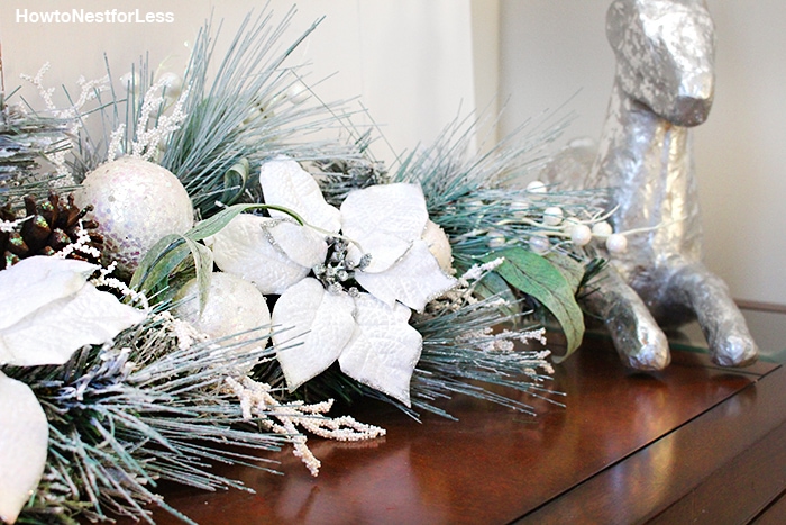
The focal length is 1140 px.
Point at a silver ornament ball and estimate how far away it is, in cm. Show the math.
Location: (135, 208)
Edge pixels: (99, 166), (160, 238)
Size in the image = √((160 − 99)² + (238 − 166)²) = 94 px
Physical size ≈ 6.0 cm
Depth = focal length × physical size ÷ size in the image = 1140 × 6.0 ÷ 94 = 72.8 cm
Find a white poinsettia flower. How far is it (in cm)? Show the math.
Location: (334, 264)
Edge pixels: (259, 177), (412, 370)
Size in the image = √((412 − 259)² + (370 − 177)²) = 246 px
Physical size ≈ 16.9 cm
Depth = focal length × physical size ÷ size in the image = 1140 × 16.9 ÷ 246 = 78.3 cm
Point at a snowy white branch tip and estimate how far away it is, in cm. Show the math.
Location: (298, 418)
Edge pixels: (227, 386), (381, 436)
Size in the image = √((381 − 227)² + (436 − 386)²) = 162 px
Physical size ≈ 10.0 cm
Depth = focal length × physical size ÷ size in the image = 1140 × 10.0 ÷ 162 = 70.4 cm
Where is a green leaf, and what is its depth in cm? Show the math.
Location: (229, 216)
Edge pixels: (185, 234), (290, 209)
Size in the image = √((290 − 185)² + (234 − 209)²) = 108 px
Physical size ≈ 6.6 cm
Depth = focal length × physical size ÷ size in the image = 1140 × 6.6 ÷ 108 = 69.7 cm
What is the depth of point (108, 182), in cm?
72.9
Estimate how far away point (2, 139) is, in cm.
69.4
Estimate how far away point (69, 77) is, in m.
0.859
